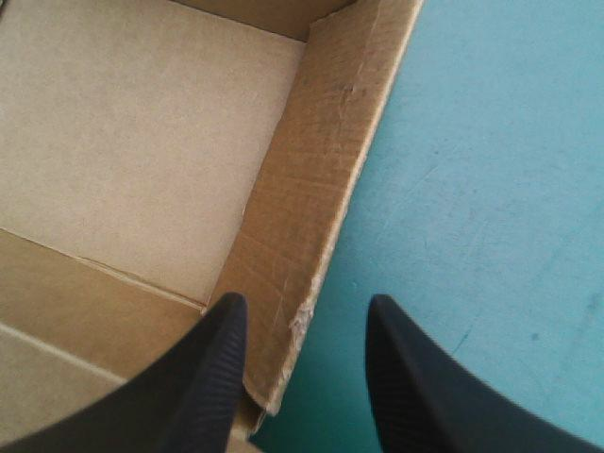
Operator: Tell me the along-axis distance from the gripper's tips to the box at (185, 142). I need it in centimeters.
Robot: 18.5 cm.
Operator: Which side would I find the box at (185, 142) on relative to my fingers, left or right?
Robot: Left.
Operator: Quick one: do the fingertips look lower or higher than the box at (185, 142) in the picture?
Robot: Lower.
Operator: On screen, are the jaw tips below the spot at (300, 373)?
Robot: No.
